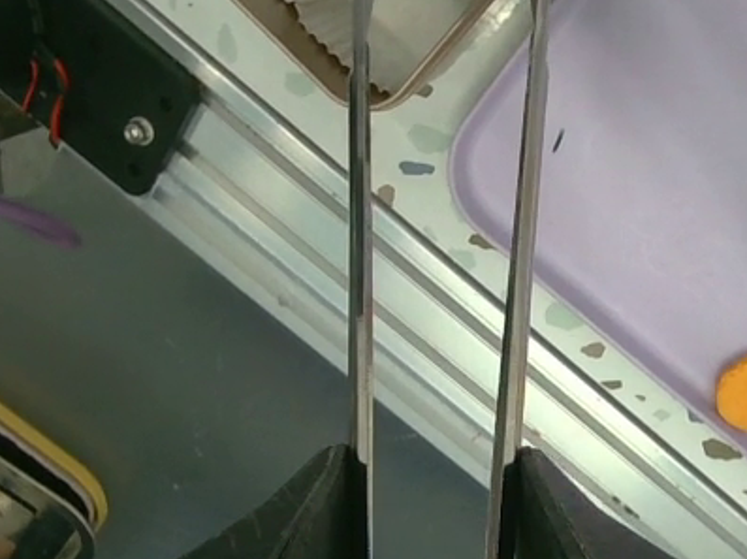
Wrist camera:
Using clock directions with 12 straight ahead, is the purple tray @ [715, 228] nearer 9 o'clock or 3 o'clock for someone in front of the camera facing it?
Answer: 9 o'clock.
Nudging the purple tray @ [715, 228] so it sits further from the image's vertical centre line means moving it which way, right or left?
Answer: Right.
